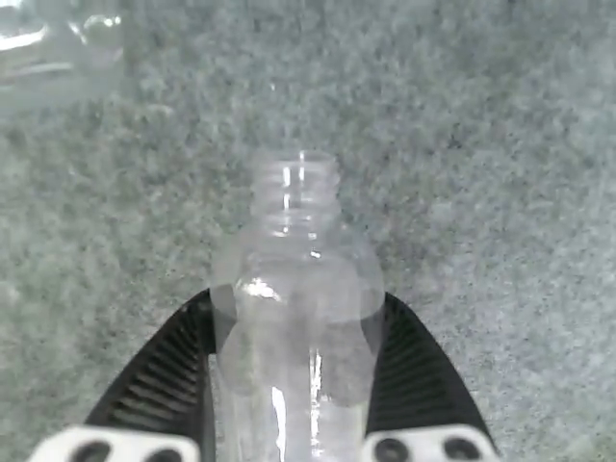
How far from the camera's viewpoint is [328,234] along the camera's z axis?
12.6 centimetres

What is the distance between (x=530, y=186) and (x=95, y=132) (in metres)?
0.130

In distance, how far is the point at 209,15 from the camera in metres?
0.112

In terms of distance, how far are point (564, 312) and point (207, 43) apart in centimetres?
14.7

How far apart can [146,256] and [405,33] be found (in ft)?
0.321

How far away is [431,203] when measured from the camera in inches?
5.35

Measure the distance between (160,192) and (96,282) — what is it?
0.114 ft

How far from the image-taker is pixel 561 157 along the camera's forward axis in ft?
0.446

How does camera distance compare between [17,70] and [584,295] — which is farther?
[584,295]

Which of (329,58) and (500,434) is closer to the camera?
(329,58)

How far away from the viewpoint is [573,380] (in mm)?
167

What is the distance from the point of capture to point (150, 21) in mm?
111

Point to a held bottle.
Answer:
(294, 319)

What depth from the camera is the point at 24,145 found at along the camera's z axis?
11.6 cm

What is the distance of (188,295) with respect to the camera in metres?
0.136

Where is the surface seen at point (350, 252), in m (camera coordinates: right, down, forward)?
(0.010, 0.006, 0.131)

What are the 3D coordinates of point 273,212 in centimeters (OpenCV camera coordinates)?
(-1.2, -0.6, 12.4)
